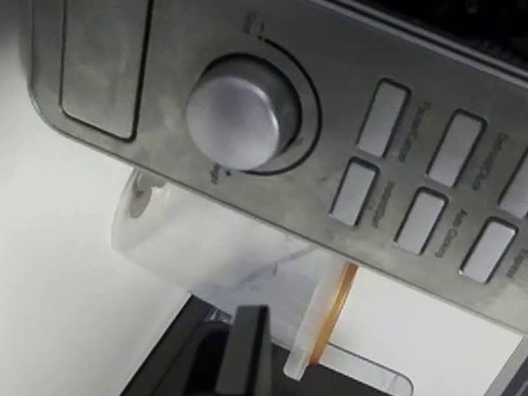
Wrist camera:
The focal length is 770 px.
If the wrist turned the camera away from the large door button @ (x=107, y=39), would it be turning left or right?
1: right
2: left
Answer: 1
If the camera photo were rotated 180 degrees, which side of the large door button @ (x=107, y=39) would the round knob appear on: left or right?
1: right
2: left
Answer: 2
